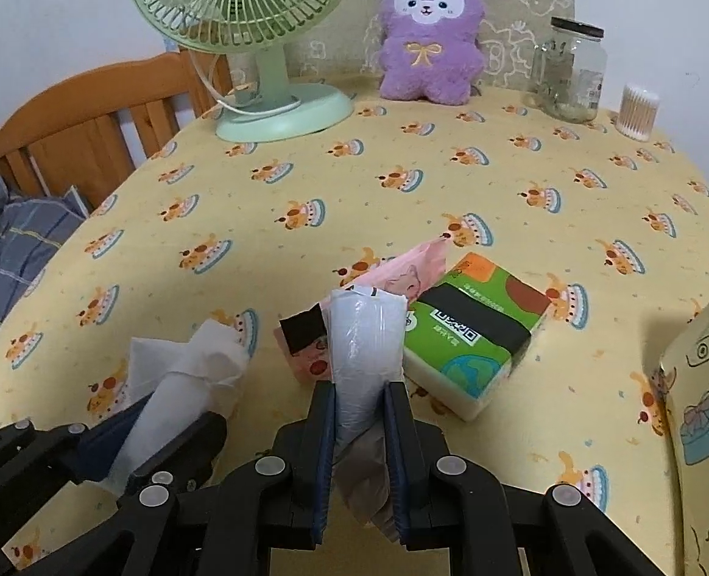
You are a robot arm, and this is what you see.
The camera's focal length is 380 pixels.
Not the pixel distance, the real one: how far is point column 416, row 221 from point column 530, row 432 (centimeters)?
15.9
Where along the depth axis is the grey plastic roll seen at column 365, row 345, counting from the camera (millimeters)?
119
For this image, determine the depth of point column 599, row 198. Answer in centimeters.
26.9
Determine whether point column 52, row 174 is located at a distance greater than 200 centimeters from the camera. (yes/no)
No
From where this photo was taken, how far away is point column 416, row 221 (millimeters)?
254
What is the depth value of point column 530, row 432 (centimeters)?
14.4
